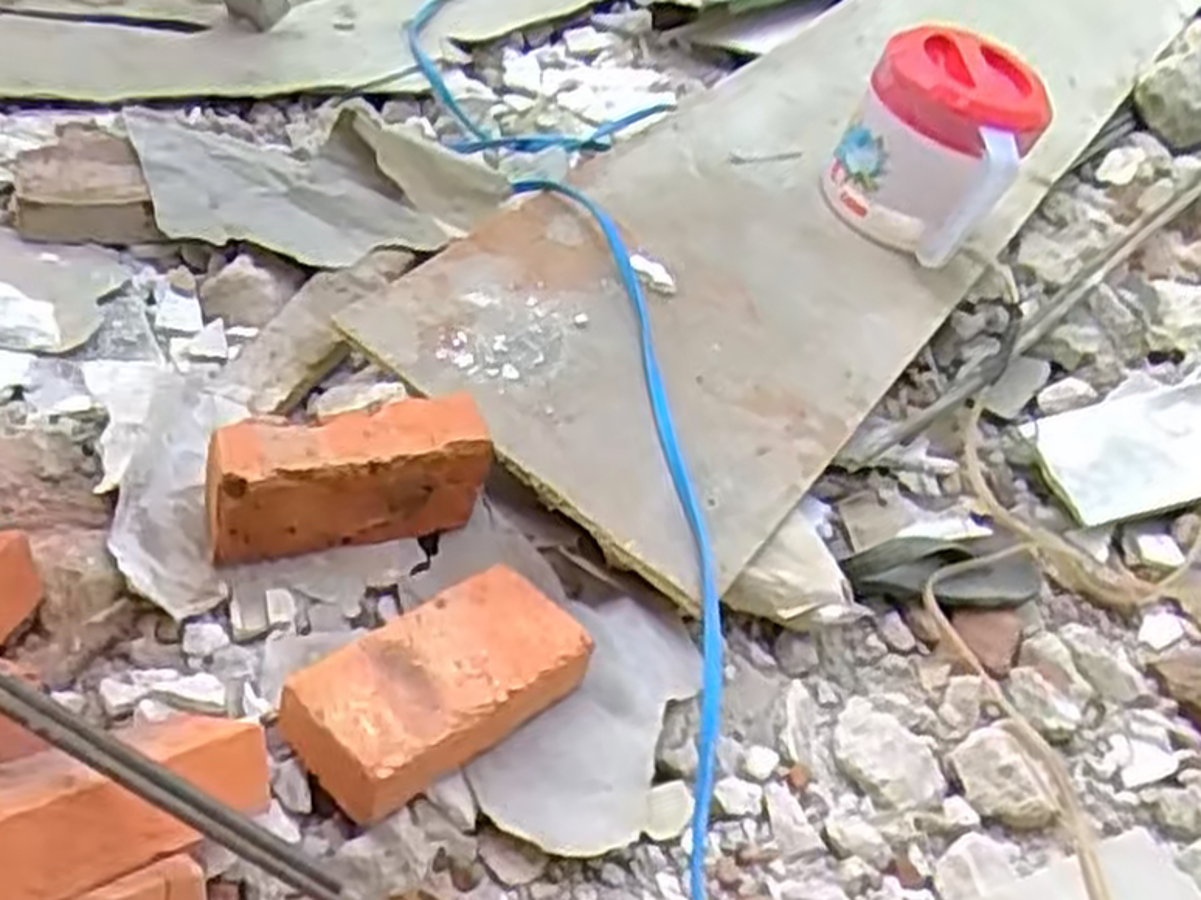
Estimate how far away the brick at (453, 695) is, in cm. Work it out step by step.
Edges: (310, 775), (563, 607)
Actual size ≈ 16.1 cm
Size in the image = √((563 - 310)² + (775 - 607)²) = 304 px
Focal length ≈ 1170 px
Distance from the camera = focal length · actual size / size in the image = 1170 · 16.1 / 304 = 62.0 cm
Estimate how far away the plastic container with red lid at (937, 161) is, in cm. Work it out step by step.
Edges: (994, 40), (885, 247)
Actual size ≈ 19.1 cm
Size in the image = √((994 - 885)² + (247 - 40)²) = 234 px
Distance from the camera = focal length · actual size / size in the image = 1170 · 19.1 / 234 = 95.5 cm
